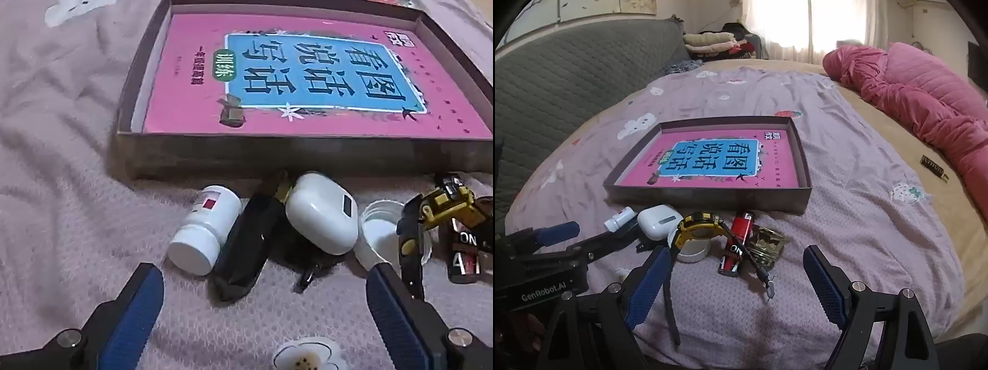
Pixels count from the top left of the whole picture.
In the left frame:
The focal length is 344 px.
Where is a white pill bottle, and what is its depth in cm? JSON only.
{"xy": [205, 229], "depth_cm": 17.1}
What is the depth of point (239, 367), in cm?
14.6
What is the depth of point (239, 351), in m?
0.15
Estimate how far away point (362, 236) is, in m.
0.19
